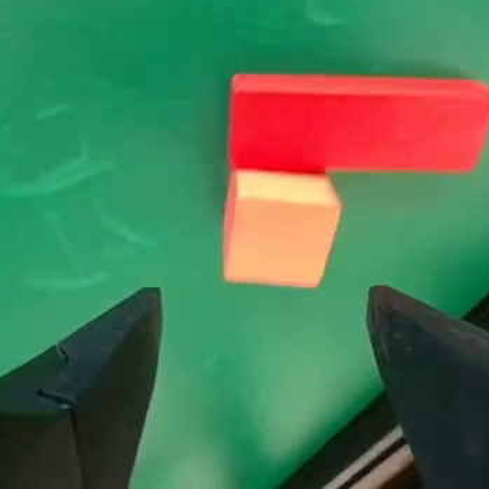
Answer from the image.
To find the red bar near column 362, row 122 in the image after spotting the orange-red cube near column 276, row 229, should I look left or right?
Answer: right
Would pushing the red bar near column 362, row 122 to the left, as seen from the camera, move it toward the orange-red cube near column 276, row 229?
Answer: yes
